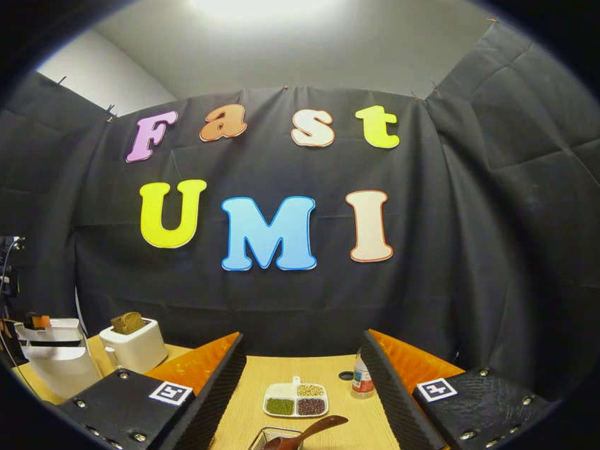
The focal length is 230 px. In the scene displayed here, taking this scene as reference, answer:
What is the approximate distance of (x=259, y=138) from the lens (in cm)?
89.2

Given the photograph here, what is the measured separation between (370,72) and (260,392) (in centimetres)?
265.2

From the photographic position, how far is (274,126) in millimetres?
910

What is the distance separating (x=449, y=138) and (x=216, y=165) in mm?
1050

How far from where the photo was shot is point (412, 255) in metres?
0.778

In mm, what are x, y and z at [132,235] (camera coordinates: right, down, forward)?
(-719, 38, 786)

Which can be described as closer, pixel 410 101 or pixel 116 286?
pixel 116 286

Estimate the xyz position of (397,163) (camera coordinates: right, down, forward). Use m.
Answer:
(0.414, -0.306, 0.886)

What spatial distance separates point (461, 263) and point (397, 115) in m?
0.850

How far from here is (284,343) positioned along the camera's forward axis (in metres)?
0.720

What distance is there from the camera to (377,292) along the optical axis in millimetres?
753

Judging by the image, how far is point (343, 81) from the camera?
1915mm

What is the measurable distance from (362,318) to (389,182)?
1.987 ft

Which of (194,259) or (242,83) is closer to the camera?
(194,259)

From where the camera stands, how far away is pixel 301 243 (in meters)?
0.797

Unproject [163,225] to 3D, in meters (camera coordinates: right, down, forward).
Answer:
(-0.551, -0.005, 0.802)

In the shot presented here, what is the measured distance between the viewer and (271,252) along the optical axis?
0.789 metres

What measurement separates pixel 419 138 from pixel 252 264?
38.77 inches

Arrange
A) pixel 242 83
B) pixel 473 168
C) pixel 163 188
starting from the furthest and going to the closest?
pixel 242 83, pixel 163 188, pixel 473 168

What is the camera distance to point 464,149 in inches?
28.52

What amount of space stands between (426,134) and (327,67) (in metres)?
1.573

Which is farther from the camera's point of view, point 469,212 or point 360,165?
point 360,165

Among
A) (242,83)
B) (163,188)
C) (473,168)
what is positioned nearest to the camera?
(473,168)
